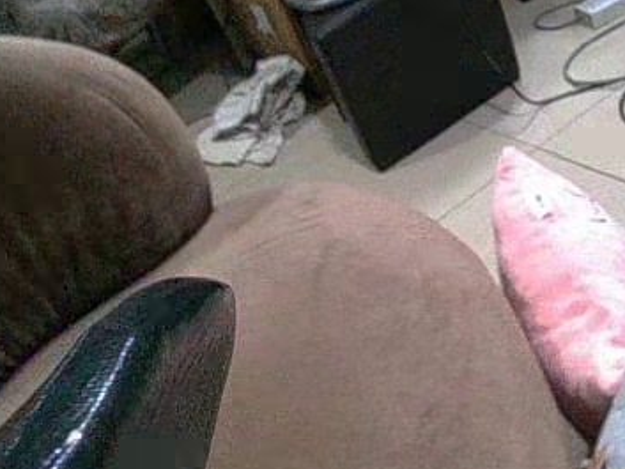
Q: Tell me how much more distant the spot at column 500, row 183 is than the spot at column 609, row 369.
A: 18 cm.
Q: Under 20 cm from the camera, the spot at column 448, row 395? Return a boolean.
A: False
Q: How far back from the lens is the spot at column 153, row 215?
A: 75 cm.
